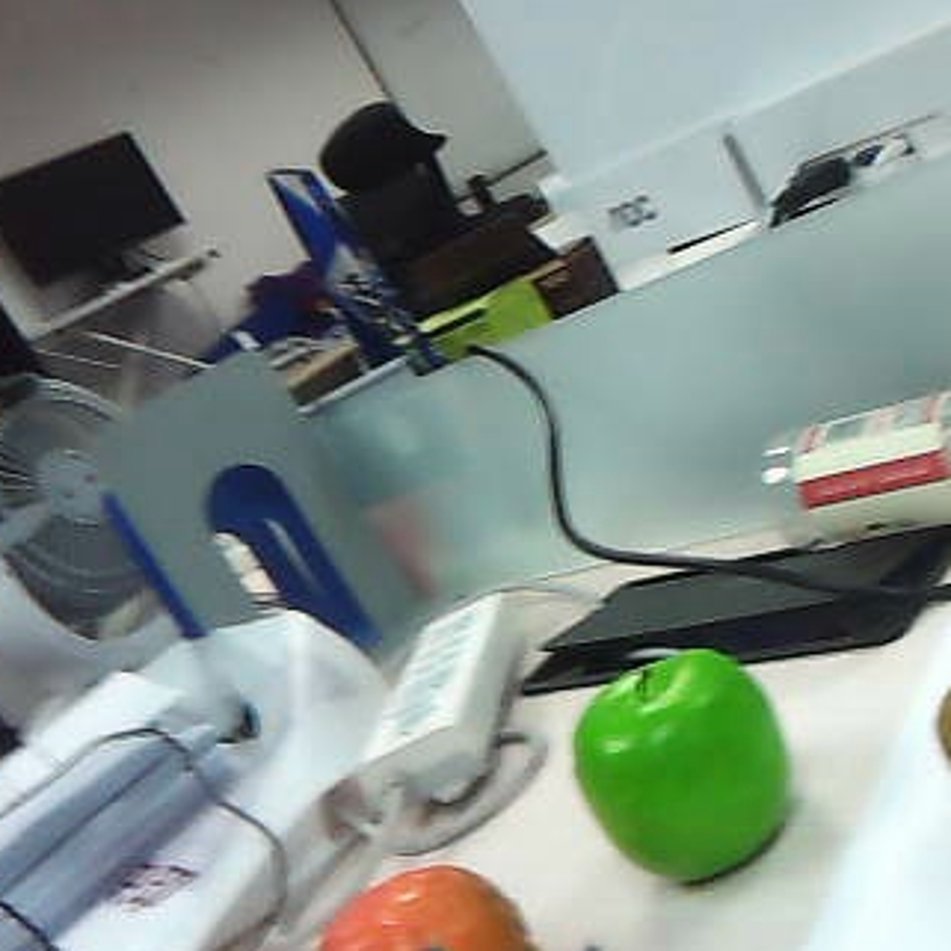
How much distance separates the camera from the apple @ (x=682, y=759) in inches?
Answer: 18.5 in
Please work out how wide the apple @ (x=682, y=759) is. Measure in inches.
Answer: 2.9 in
